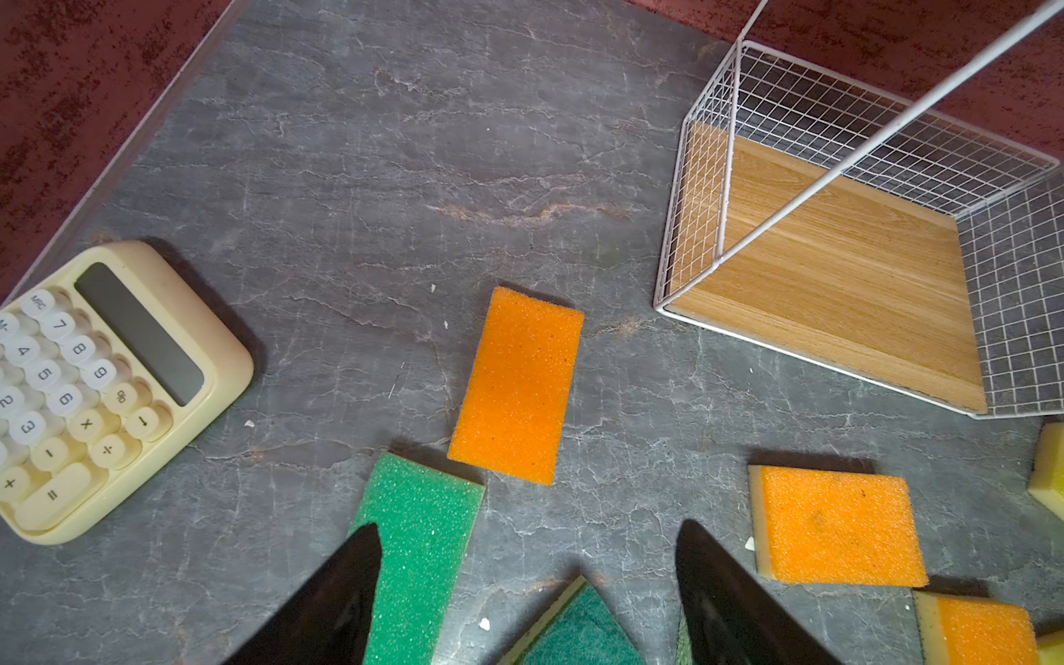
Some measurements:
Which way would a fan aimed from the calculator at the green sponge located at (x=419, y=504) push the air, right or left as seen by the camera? right
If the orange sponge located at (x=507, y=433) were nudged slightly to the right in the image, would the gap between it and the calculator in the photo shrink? no
